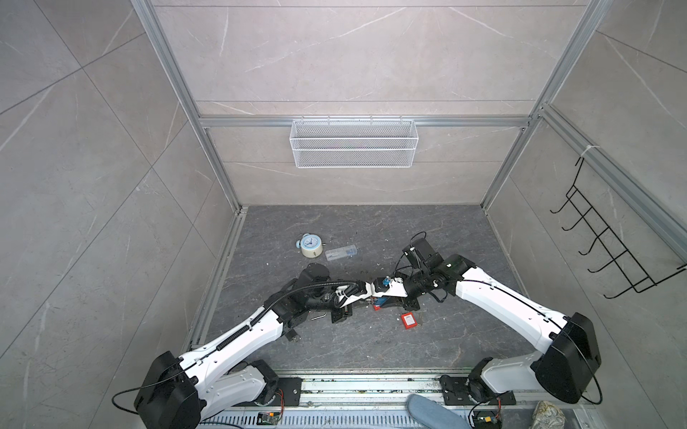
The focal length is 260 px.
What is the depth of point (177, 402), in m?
0.385
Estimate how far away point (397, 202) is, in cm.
126.4
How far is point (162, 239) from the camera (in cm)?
76.9
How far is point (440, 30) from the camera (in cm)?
74.4
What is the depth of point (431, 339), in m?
0.851
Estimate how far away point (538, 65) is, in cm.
81.6
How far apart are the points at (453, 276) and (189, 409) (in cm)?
51.8
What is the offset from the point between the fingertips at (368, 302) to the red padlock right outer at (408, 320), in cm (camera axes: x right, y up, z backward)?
14.5, -10.4, -14.6
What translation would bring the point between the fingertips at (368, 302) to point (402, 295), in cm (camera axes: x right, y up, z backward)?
8.2, 3.4, 6.2
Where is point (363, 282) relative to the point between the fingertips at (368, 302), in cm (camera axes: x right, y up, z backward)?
-2.1, 7.7, 10.0
